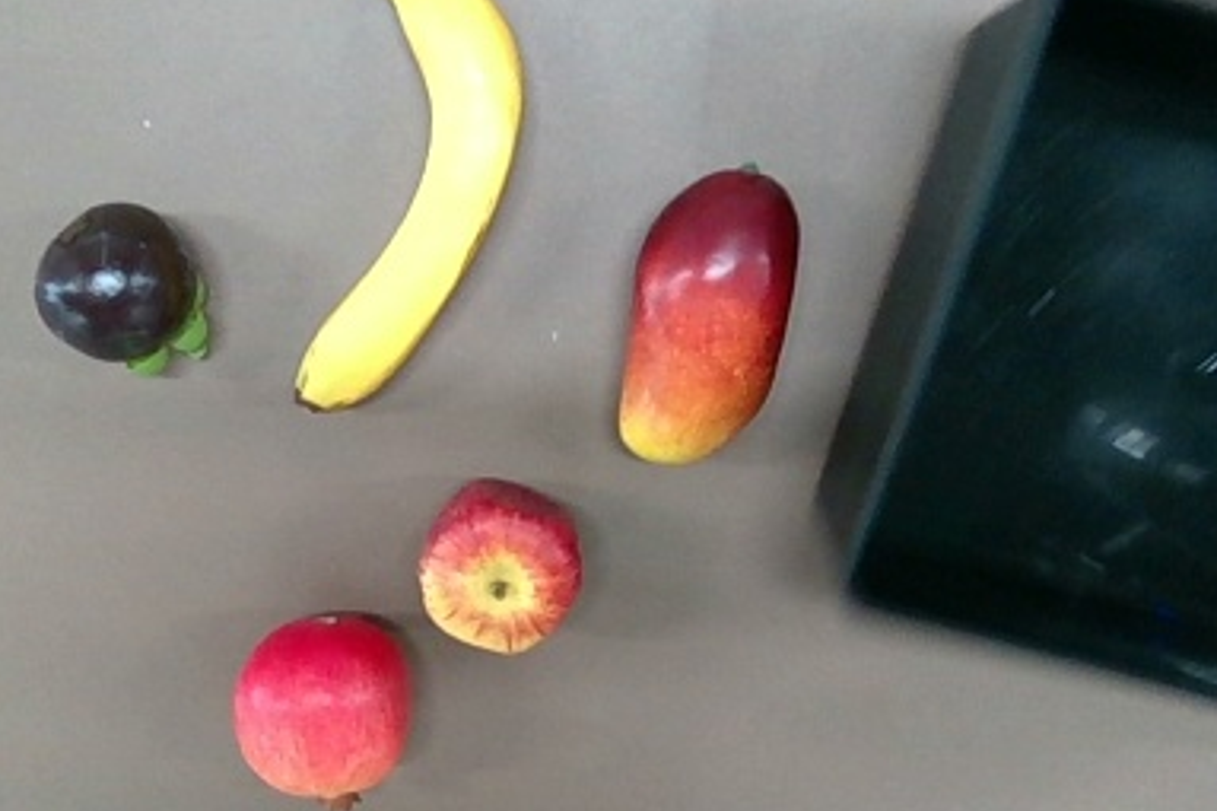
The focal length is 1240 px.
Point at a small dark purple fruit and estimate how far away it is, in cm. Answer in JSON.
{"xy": [122, 291], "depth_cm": 47.3}
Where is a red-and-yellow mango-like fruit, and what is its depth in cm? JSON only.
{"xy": [713, 275], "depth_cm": 46.7}
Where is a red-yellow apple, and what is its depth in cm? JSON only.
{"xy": [503, 558], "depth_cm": 49.2}
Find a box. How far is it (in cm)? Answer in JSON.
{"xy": [1193, 418], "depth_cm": 53.9}
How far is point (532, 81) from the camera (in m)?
0.499
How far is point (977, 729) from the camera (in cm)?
58.4
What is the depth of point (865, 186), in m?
0.511
